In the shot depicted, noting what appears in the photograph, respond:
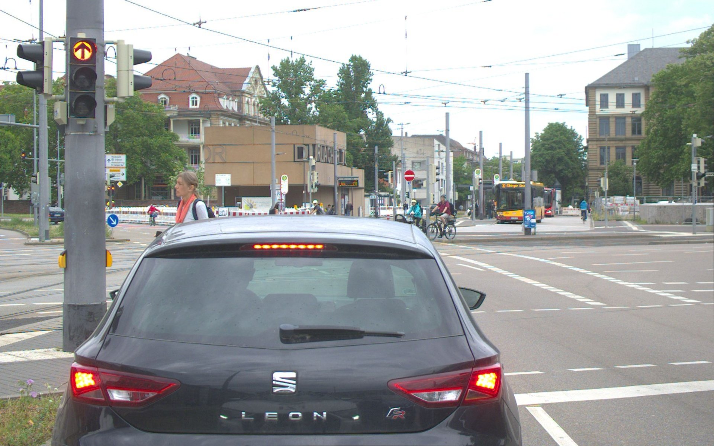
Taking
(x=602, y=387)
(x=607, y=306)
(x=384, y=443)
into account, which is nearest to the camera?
(x=384, y=443)

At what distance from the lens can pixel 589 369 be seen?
12095mm

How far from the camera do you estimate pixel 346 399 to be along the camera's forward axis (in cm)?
417

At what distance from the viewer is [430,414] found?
432 centimetres

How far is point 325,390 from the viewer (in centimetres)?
421

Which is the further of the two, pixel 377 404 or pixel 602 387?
pixel 602 387

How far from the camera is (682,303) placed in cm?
2124

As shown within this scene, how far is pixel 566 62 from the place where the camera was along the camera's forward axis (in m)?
36.1

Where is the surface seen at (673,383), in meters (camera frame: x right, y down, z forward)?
(2.84, 1.46, 11.37)

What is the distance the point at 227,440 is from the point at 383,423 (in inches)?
20.3

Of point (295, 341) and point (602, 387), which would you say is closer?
point (295, 341)

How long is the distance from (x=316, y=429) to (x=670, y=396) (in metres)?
6.88

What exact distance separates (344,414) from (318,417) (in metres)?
0.09

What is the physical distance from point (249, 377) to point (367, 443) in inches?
17.4

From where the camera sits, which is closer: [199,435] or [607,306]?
[199,435]

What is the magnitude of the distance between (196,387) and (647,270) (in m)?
26.1

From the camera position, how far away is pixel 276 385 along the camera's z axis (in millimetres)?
4164

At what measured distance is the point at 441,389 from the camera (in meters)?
4.29

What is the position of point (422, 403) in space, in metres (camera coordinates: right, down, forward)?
(0.22, 0.61, 4.24)

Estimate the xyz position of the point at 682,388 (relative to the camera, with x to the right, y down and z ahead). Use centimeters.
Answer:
(280, 144, 1084)

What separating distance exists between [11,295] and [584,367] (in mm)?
13292

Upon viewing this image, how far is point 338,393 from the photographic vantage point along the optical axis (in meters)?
4.22

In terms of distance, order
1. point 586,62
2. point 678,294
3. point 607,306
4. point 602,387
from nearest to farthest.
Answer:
point 602,387, point 607,306, point 678,294, point 586,62
